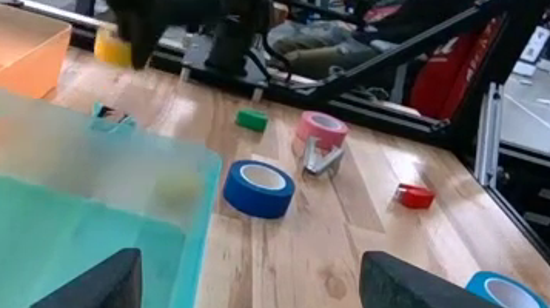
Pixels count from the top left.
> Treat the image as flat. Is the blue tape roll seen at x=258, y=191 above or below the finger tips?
above
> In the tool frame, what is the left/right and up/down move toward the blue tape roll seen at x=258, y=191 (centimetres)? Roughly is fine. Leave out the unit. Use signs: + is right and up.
[+3, -8]
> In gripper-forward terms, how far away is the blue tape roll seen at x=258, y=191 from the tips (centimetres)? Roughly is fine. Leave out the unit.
29
